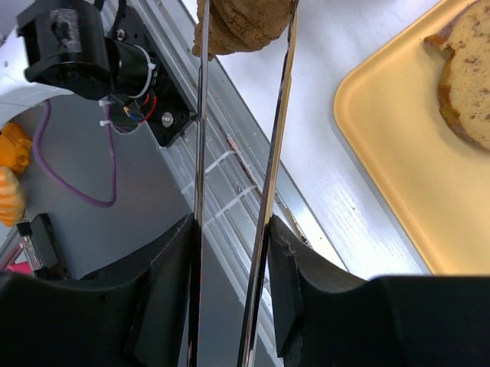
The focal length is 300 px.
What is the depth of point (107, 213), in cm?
48.8
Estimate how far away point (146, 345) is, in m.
0.071
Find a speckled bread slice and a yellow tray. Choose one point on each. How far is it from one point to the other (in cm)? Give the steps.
Speckled bread slice: pixel (463, 89), depth ≈ 20.6 cm
Yellow tray: pixel (431, 176), depth ≈ 24.2 cm
Gap across the image ≈ 5.9 cm
Depth gap = 24.2 − 20.6 = 3.6 cm
Total distance = √(gap across the image² + depth gap²) = √(5.9² + 3.6²) = 6.9 cm
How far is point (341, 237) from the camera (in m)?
0.290
